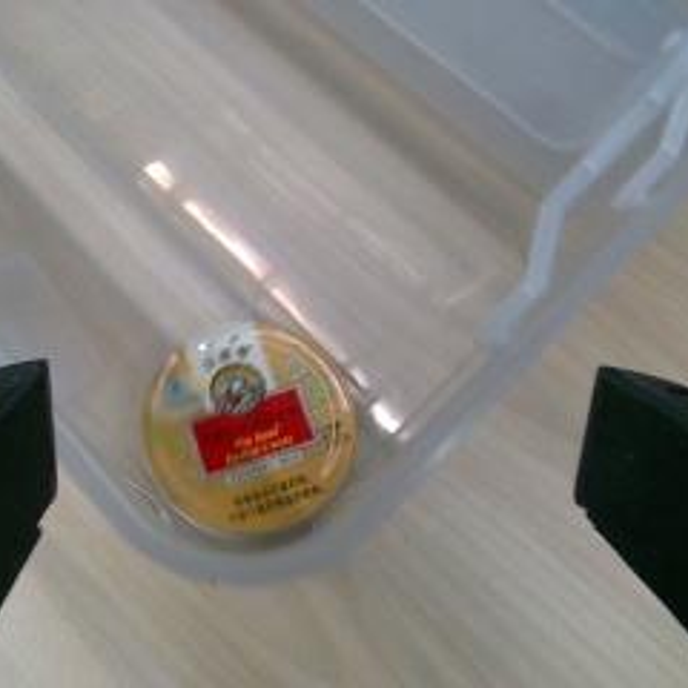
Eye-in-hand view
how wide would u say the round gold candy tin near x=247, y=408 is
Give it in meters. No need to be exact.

0.07 meters.

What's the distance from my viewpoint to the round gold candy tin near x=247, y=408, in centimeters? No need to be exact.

20 centimeters.

